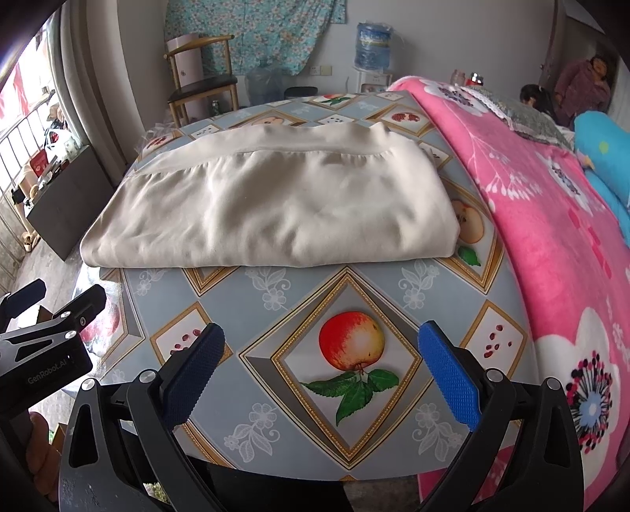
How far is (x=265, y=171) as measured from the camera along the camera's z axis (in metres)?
0.27

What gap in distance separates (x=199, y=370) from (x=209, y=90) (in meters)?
1.29

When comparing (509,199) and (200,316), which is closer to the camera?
(200,316)

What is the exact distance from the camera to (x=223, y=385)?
0.15 metres

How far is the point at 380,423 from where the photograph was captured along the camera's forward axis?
139mm

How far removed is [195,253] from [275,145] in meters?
0.18

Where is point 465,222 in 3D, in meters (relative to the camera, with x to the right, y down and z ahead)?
(0.161, -0.040, 0.234)

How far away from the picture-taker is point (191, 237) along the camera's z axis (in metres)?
0.22

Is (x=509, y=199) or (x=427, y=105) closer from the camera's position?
(x=509, y=199)

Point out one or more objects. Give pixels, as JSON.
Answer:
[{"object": "pink flowered blanket", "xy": [551, 220]}]

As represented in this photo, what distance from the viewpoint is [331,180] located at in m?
0.26

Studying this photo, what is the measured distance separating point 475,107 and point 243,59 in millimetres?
1500

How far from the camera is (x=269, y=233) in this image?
8.75 inches

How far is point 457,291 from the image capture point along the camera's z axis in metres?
0.20

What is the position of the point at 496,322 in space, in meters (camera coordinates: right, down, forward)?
(0.158, 0.058, 0.171)

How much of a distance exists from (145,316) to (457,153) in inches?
19.76

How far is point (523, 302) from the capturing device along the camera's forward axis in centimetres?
18.2

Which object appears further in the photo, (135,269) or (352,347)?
(135,269)
